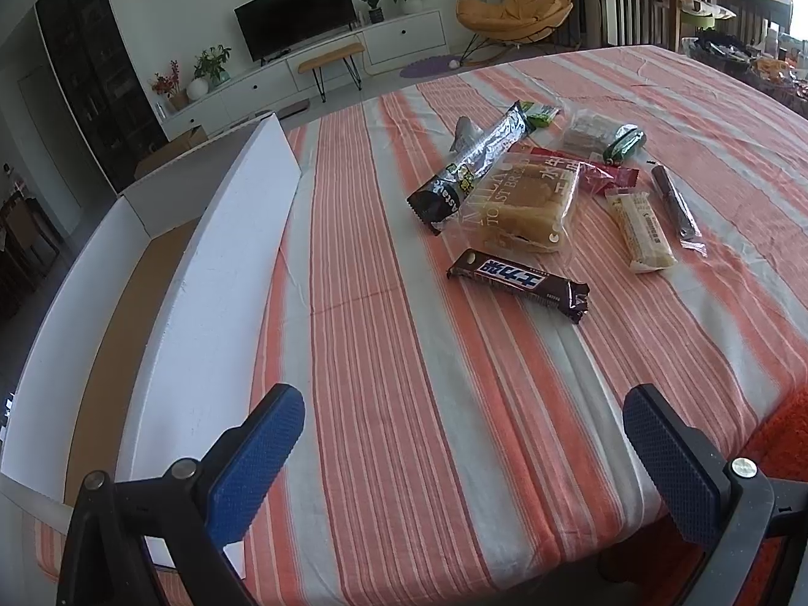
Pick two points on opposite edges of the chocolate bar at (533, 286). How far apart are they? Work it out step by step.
Actual span: about 10.2 cm
Endpoints: (456, 259), (588, 306)
Span in the image = sqrt((588 - 456)^2 + (306 - 259)^2) = 140 px
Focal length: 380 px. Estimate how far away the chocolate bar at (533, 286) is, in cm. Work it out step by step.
Depth = focal length * actual span / span in the image = 380 * 10.2 / 140 = 27.7 cm
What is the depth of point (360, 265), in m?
0.325
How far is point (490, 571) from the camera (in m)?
0.152
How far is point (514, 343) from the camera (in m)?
0.246
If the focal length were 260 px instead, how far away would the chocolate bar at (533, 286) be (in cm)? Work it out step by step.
Depth = focal length * actual span / span in the image = 260 * 10.2 / 140 = 18.9 cm
